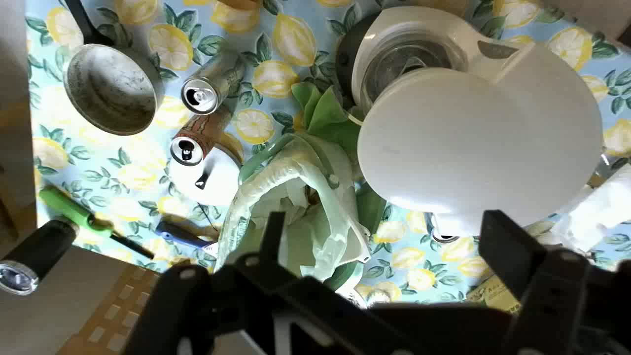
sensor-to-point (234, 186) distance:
76.3 centimetres.
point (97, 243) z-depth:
92.9 centimetres.
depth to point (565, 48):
58.0 centimetres.
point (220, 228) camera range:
86.3 centimetres.
